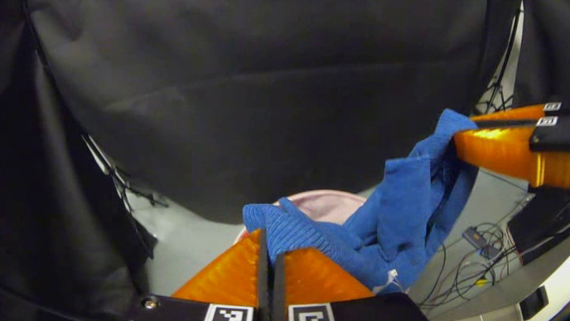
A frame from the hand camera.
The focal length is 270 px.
Let me check the distance from the spot at pixel column 81, row 7 to the spot at pixel column 426, row 80.
a. 0.96 metres b. 0.61 metres
a

How much distance separates the camera from the spot at pixel column 89, row 185?
a. 0.67 metres b. 0.36 metres c. 0.20 metres
a

Is the spot at pixel column 163, row 182 in front of the spot at pixel column 81, row 7, as seen from the camera?
a. No b. Yes
a

How far is the spot at pixel column 320, row 172 from where the picture was taken?
a. 0.42 metres b. 0.09 metres c. 0.88 metres d. 0.20 metres
c

nearer the camera? the spot at pixel column 82, row 138 or the spot at pixel column 168, row 17
a. the spot at pixel column 168, row 17 b. the spot at pixel column 82, row 138
a

what's the real distance the spot at pixel column 320, row 172 to the spot at pixel column 163, row 182
a. 0.53 metres b. 0.92 metres
a

What's the distance to the spot at pixel column 426, row 80 from the camera position?
a. 0.65 metres b. 0.32 metres
a

